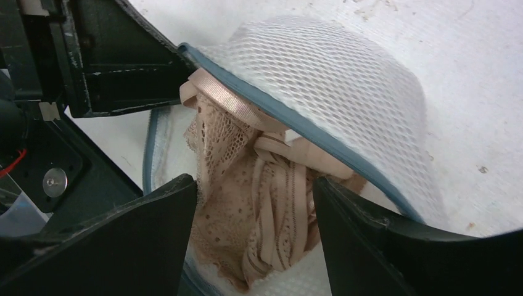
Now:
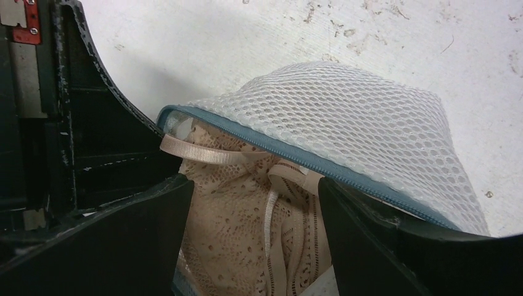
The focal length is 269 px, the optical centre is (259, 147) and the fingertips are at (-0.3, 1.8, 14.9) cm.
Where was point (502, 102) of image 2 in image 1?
[517, 75]
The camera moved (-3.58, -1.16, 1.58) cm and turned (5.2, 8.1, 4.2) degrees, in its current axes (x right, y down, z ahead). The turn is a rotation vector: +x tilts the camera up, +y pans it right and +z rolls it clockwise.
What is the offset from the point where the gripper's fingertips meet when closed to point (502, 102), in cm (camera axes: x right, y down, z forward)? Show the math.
In image 1: (517, 75)
Lens distortion: small
Without the rotation = (517, 75) rotated by (-5.2, -8.1, -4.2) degrees = (444, 92)
Disparity in x = 444 - 502 = -58 px
Pixels from centre = 444 - 259 = 185 px
Depth = (focal length * move right - pixels from centre * move ahead) / disparity = (269 * (-3.58) - 185 * 1.58) / (-58) = (-963.02 - 292.3) / (-58) = -1255.32 / (-58) = 21.6 cm
Right of the camera ≈ 19.8 cm
Down from the camera ≈ -3.7 cm
From the fingertips = (right, down, depth) - fingertips = (19.8, -3.7, 21.6) - (-0.3, 1.8, 14.9) = (20.1, -5.5, 6.7) cm
Would the fingertips close on that exact spot? no
